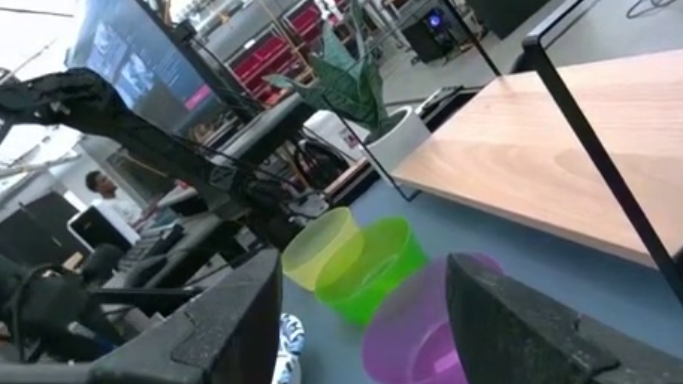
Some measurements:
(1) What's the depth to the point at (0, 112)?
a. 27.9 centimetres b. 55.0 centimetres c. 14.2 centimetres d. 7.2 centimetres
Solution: b.
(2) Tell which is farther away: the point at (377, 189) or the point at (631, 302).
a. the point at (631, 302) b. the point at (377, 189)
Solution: b.
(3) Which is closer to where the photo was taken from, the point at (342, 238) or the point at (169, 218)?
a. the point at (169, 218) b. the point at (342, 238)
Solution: b.
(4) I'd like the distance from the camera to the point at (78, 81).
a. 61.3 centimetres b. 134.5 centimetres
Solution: a.
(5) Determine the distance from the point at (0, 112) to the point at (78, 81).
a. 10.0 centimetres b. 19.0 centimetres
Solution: a.
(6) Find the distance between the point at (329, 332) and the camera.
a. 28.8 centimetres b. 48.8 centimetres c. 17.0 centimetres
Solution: b.
